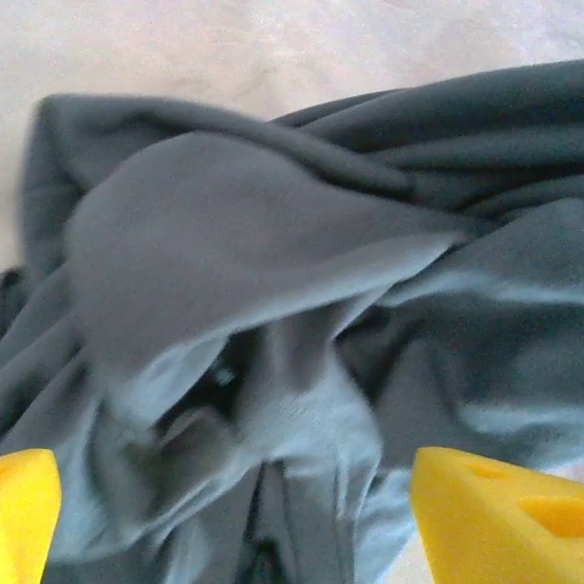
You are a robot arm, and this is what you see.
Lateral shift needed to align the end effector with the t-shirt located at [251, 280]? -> right 0.6 cm
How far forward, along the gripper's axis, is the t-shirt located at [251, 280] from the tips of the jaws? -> about 6.9 cm
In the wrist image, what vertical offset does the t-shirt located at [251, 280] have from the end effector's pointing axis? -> up 1.0 cm
